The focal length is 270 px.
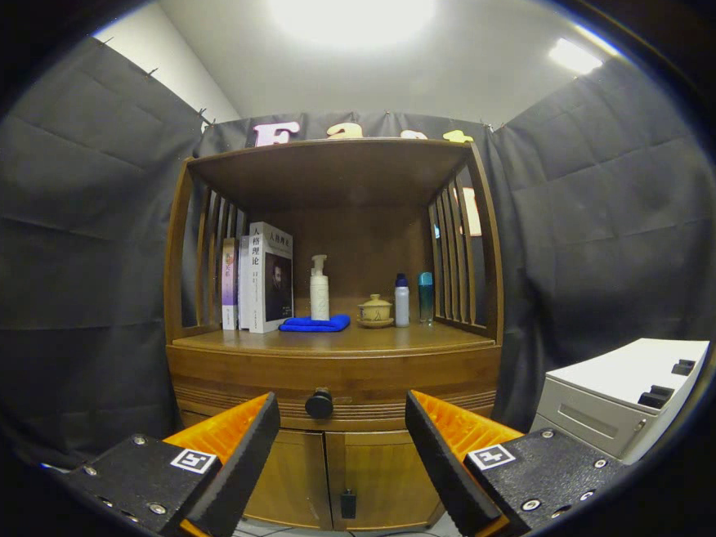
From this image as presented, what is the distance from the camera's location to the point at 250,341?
42.9cm

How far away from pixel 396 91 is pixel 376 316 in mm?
2156

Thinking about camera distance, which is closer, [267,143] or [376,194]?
[376,194]

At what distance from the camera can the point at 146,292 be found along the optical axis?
79.7cm

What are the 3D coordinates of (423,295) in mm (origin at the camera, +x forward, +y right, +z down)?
(642, 162, 74)

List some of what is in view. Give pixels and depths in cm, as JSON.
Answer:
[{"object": "folded blue cloth", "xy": [315, 324], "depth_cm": 56.2}, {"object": "round black knob", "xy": [319, 403], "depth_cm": 29.3}, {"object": "small lidded pot", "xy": [375, 311], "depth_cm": 59.7}, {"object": "wooden cabinet", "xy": [335, 363], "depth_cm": 34.3}, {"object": "white pump bottle", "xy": [319, 288], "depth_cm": 62.1}]

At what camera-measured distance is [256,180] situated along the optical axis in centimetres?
53.3

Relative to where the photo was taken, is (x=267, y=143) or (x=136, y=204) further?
(x=267, y=143)

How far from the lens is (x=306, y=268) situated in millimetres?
735

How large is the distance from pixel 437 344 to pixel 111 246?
1081mm

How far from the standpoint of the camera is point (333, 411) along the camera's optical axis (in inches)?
12.99

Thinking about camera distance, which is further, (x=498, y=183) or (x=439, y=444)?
(x=498, y=183)

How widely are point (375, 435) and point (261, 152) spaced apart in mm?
573

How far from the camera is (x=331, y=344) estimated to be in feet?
1.375

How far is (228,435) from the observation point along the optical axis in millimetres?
84

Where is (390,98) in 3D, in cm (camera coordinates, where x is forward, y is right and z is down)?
(178.7, 30.4, -163.1)

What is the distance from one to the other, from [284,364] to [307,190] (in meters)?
0.466

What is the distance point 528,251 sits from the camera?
1142mm
